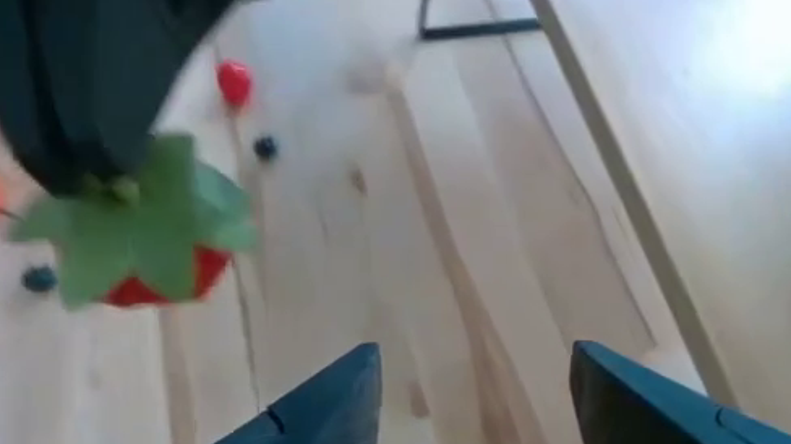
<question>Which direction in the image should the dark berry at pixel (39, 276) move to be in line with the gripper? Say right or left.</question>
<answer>right</answer>
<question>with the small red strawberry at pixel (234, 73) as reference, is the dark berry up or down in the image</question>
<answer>down</answer>
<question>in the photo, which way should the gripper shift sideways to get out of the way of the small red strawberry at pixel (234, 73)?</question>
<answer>right</answer>
